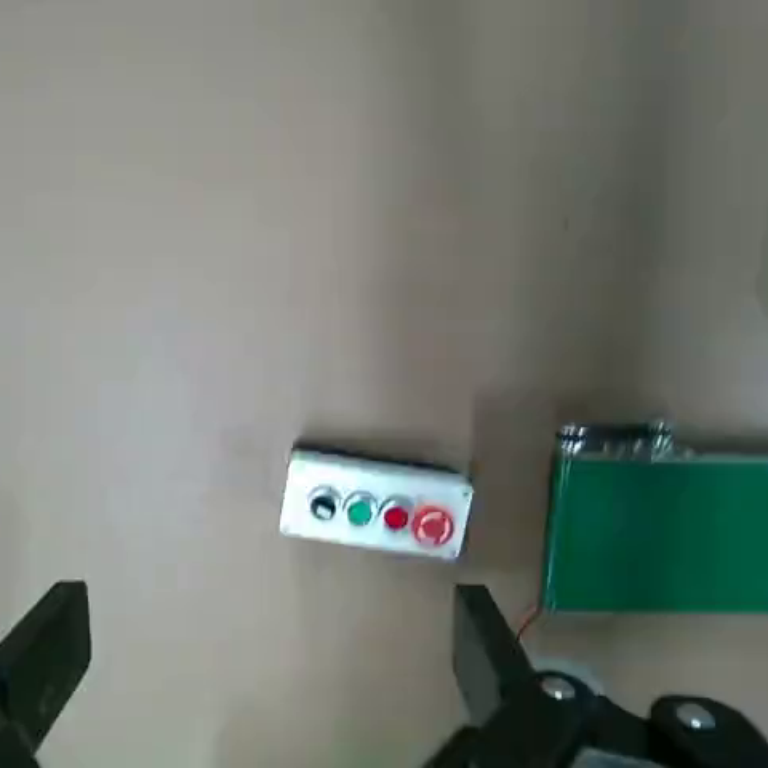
How far do the fingertips need to slide left or right to match up with the control box at pixel (373, 506)?
61 millimetres right.
what's the forward distance to the control box at pixel (373, 506) from the fingertips along the gripper's pointing direction
398 millimetres.
